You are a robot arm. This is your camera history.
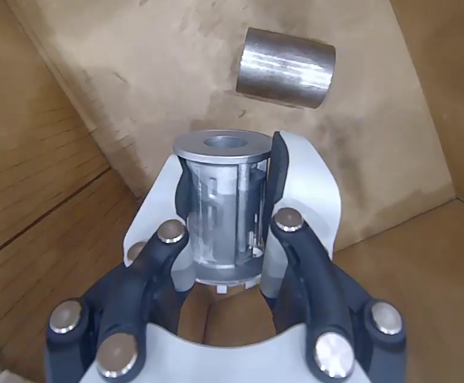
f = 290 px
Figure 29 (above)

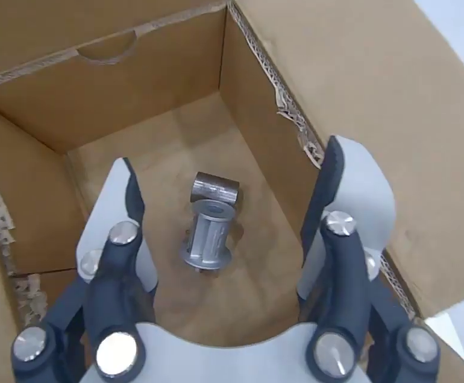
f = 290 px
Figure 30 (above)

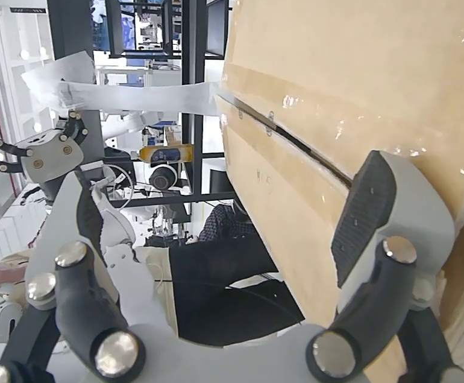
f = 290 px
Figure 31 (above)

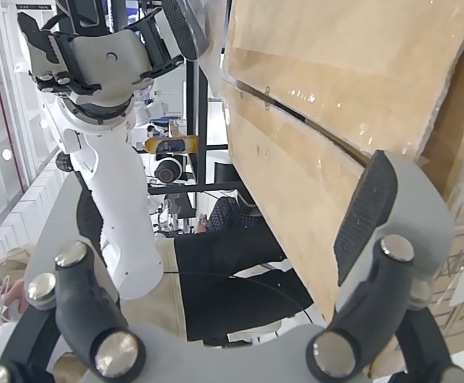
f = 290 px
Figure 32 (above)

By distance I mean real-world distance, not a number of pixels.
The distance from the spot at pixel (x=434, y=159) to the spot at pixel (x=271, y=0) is 16.6 centimetres.
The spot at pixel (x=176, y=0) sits 20.6 centimetres from the camera.
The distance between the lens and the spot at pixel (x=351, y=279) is 8.1 centimetres.
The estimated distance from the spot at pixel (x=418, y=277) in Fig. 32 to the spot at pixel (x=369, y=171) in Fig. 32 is 3.2 centimetres.
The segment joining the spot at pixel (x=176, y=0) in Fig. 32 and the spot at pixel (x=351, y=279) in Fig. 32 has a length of 22.3 centimetres.
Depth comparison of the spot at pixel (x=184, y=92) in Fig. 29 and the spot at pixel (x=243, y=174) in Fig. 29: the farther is the spot at pixel (x=184, y=92) in Fig. 29.
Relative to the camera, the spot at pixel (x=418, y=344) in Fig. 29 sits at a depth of 15.8 centimetres.
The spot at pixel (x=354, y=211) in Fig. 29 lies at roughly 22.5 centimetres from the camera.
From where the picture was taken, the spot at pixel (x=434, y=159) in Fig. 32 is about 10.3 centimetres away.
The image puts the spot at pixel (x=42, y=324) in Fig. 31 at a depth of 7.8 centimetres.
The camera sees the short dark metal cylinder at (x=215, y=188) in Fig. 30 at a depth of 32.1 centimetres.
